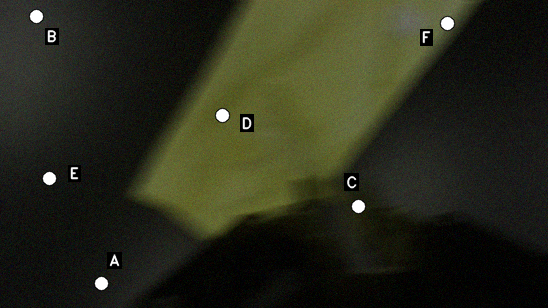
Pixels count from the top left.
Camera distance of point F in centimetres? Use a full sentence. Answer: The depth of point F is 26.4 cm.
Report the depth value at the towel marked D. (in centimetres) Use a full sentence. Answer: The towel marked D is at a depth of 26.5 cm.
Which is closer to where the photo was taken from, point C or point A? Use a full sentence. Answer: Of point A and point C, the one nearer the lens is point C.
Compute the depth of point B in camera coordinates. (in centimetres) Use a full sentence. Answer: In this image, the depth of point B is roughly 25.4 cm.
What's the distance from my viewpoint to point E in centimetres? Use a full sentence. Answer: The camera's distance to point E comes out to 28.0 cm.
